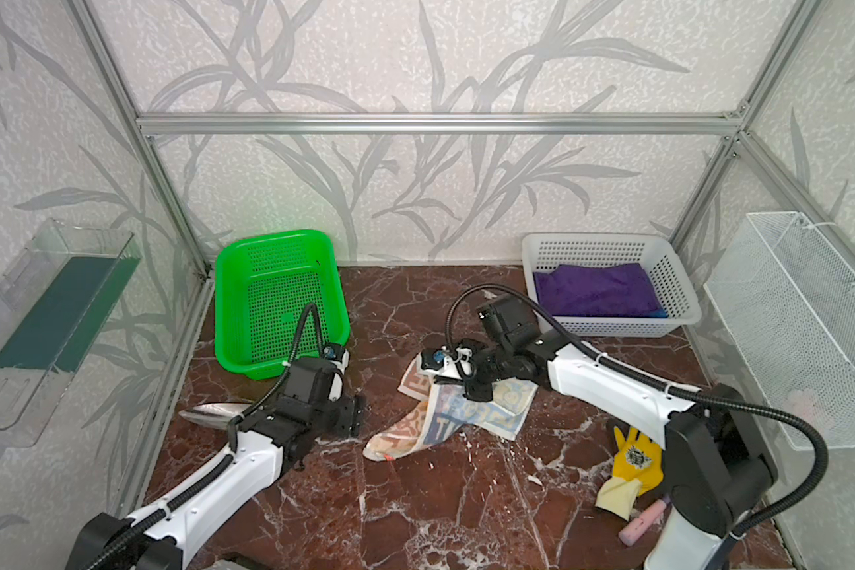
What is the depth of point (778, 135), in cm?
90.6
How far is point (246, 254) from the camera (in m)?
1.170
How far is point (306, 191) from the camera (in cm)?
111.7
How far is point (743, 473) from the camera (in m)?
0.490
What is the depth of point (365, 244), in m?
1.240
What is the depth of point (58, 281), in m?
0.766
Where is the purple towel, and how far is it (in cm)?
(620, 288), 115.2 cm
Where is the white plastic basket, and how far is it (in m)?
(653, 251), 1.171 m
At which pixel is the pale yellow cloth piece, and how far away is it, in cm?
(617, 495), 84.6 cm
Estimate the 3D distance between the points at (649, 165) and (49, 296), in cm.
117.0
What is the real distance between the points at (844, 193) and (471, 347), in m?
0.640
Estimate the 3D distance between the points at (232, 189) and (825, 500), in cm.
127.9
